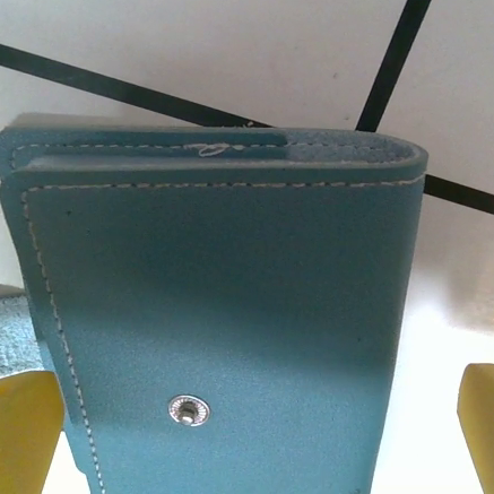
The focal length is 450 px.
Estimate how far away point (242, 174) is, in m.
0.070
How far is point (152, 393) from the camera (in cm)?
8.9
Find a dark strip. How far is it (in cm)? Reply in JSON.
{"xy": [413, 24], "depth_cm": 7.7}
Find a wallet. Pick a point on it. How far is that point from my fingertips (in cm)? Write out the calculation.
Where the fingertips would meet: pixel (258, 392), depth ≈ 9.3 cm
Wallet: pixel (217, 273), depth ≈ 7.6 cm
Ahead = object depth − fingertip depth = 7.6 − 9.3 = -1.7 cm
Right of the fingertips ≈ -0.7 cm
Down from the fingertips ≈ -2.7 cm
Straight-line distance = √(ahead² + right² + down²) = √((-1.7)² + (-0.7)² + (-2.7)²) = 3.3 cm
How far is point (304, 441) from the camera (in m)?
0.095
